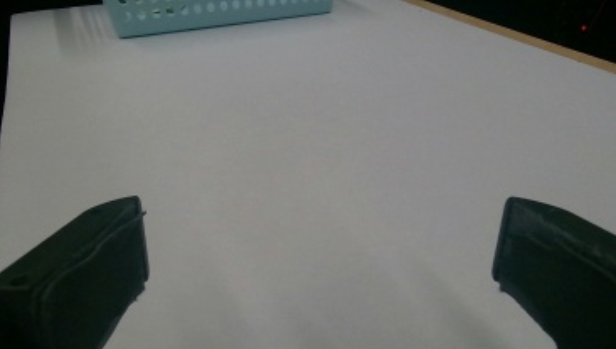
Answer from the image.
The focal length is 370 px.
Query: depth of the basket seen at (221,5)
(in meters)
Result: approximately 0.414 metres
Query: Can you tell how far the spot at (490,176) is from the camera? (in meters)
Result: approximately 0.232 metres
Query: Would you say the spot at (288,176) or the spot at (123,48) is farther from the camera?
Result: the spot at (123,48)
